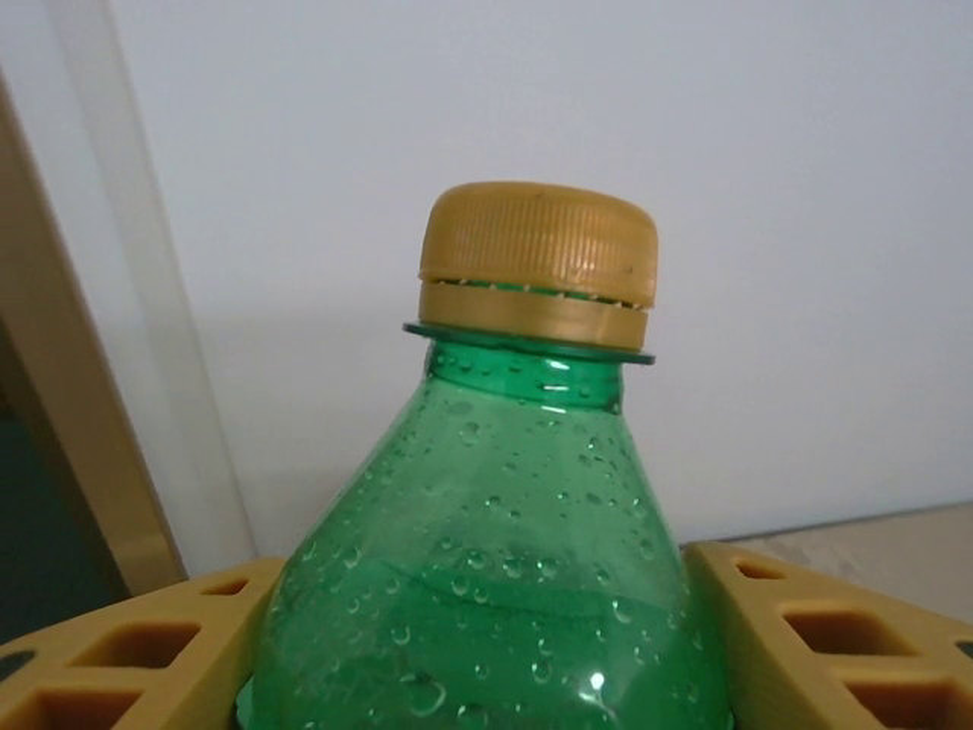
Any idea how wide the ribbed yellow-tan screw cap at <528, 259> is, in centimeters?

Something like 2.1cm.

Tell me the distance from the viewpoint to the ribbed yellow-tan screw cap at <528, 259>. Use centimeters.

7.9cm from the camera.

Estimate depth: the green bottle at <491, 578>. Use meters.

Around 0.070m.

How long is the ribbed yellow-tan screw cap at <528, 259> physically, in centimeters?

About 3.4cm, I think.

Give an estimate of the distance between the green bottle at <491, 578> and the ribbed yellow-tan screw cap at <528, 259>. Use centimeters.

That's roughly 4.1cm.

